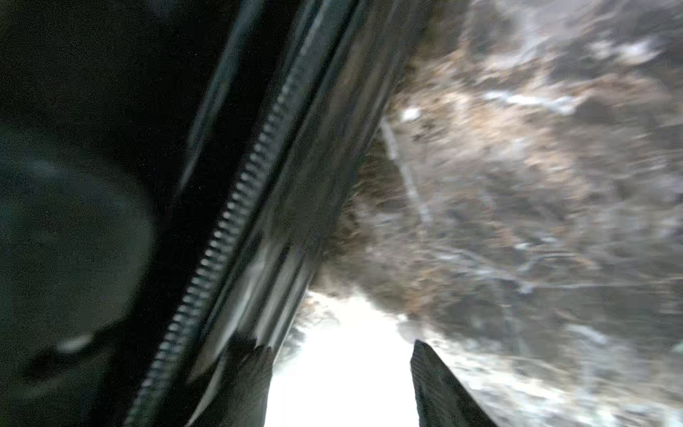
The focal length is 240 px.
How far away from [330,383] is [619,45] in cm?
22.9

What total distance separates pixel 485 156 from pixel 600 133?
0.053 m

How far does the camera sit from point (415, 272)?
0.136 m

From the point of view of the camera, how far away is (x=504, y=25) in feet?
0.447

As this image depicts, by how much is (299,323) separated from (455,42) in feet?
0.606

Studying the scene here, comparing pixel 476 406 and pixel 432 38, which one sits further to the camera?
pixel 432 38

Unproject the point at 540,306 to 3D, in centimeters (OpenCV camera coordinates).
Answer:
(10.2, 4.1, 12.0)

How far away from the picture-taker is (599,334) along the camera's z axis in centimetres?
11.3

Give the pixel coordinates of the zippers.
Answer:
(228, 214)

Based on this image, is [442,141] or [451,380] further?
[442,141]

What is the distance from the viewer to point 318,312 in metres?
0.148

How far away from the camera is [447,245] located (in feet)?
0.437

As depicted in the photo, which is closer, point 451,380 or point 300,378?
point 451,380

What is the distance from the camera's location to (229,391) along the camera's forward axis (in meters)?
0.068

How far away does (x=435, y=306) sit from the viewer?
0.132m

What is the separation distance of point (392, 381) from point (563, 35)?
19.8 centimetres

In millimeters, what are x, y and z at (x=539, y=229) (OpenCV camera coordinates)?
(104, 5, 123)

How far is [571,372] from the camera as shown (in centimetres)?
11.5
